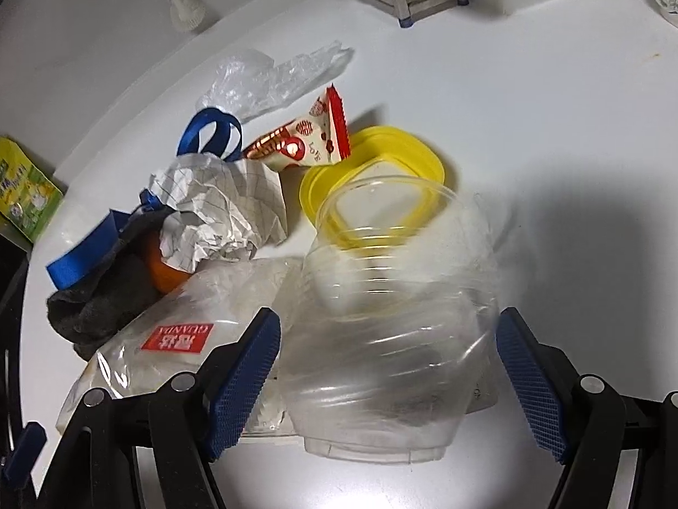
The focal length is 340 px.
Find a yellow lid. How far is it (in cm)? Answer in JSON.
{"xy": [378, 149], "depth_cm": 19.8}
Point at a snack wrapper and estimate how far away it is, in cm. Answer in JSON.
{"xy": [314, 139], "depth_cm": 18.1}
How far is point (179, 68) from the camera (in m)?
0.38
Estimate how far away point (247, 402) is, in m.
0.08
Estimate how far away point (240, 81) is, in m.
0.24
